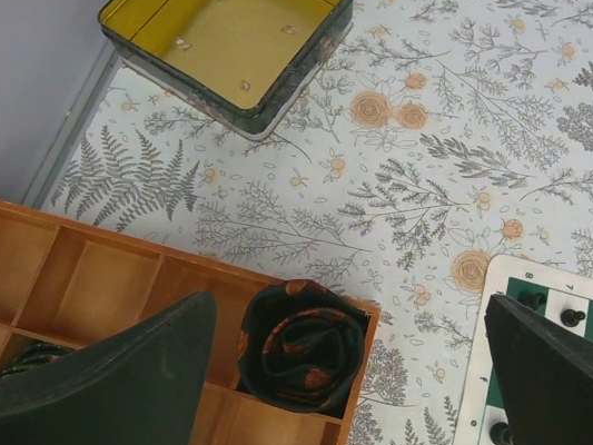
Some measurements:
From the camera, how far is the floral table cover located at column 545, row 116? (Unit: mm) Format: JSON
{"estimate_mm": 470}

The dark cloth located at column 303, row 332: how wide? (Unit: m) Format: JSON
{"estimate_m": 0.086}

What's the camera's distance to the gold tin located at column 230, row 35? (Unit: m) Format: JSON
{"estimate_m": 0.473}

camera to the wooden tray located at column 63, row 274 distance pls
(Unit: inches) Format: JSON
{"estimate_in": 15.2}

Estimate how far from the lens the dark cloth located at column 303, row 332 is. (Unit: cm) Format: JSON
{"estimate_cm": 34.8}

